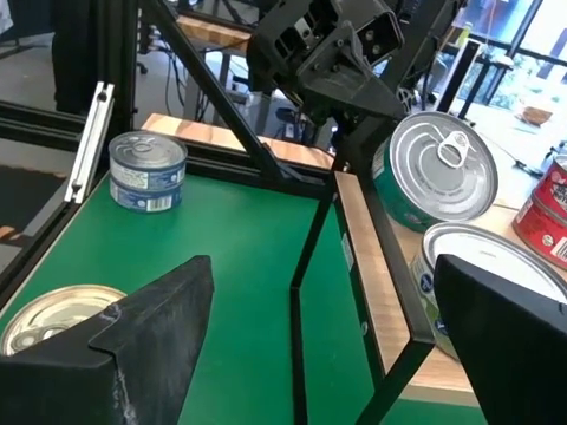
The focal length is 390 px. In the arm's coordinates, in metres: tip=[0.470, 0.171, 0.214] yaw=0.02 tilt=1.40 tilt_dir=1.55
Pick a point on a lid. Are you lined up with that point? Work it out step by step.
Lid: at (141, 149)
Spot straight below the gripper: below the picture
Gap right in the picture ~ -0.162 m
Gap up in the picture ~ 0.333 m
Picture right, in the arm's axes = (cos(yaw), sin(yaw)) = (cos(0.02), sin(0.02)) = (1.000, 0.020)
Picture up, in the arm's axes = (-sin(yaw), cos(yaw)) = (-0.020, 1.000)
Move = gap right * picture right + gap up * picture up = -0.162 * (1.000, 0.020) + 0.333 * (-0.020, 1.000) = (-0.169, 0.330) m
Goal = tip + move = (0.470, 0.171) + (-0.169, 0.330) = (0.301, 0.501) m
Length of the move = sqrt((-0.169)**2 + 0.330**2) = 0.371 m
Lined up (within 0.02 m)? 0.371 >= 0.02, so no
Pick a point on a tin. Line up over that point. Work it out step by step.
Tin: at (63, 307)
Spot straight below the gripper: below the picture
Gap right in the picture ~ -0.143 m
Gap up in the picture ~ 0.115 m
Picture right, in the arm's axes = (cos(yaw), sin(yaw)) = (cos(0.02), sin(0.02)) = (1.000, 0.020)
Picture up, in the arm's axes = (-sin(yaw), cos(yaw)) = (-0.020, 1.000)
Move = gap right * picture right + gap up * picture up = -0.143 * (1.000, 0.020) + 0.115 * (-0.020, 1.000) = (-0.145, 0.112) m
Goal = tip + move = (0.470, 0.171) + (-0.145, 0.112) = (0.325, 0.283) m
Length of the move = sqrt((-0.145)**2 + 0.112**2) = 0.183 m
Lined up to begin with (within 0.02 m)? 0.183 >= 0.02, so no
